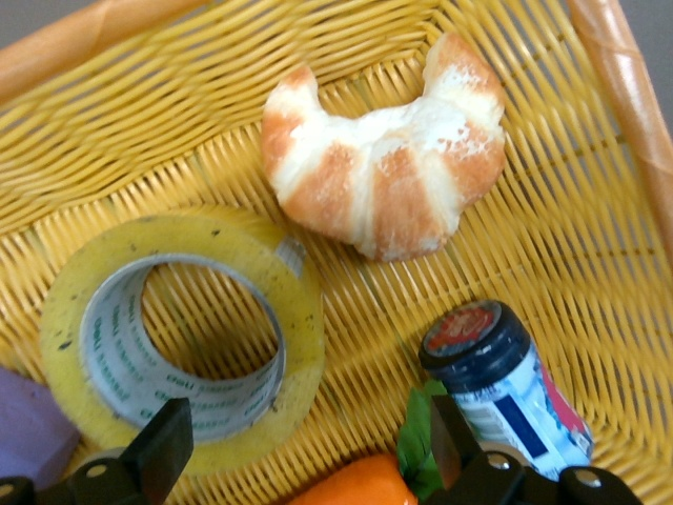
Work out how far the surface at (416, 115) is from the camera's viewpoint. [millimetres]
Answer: 158 mm
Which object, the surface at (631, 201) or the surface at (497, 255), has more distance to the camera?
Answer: the surface at (497, 255)
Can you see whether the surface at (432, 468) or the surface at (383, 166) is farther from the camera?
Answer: the surface at (432, 468)
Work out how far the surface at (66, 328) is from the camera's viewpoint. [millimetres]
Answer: 160 mm
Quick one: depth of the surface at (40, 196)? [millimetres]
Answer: 180 mm
